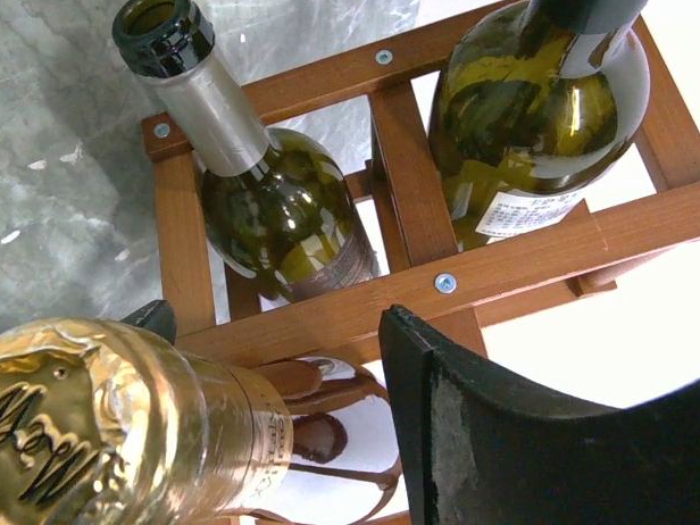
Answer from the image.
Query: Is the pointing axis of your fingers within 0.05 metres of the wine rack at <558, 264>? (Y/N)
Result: N
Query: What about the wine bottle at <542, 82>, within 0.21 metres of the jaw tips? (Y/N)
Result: Y
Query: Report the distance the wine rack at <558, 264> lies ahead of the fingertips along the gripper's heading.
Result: 0.029 metres
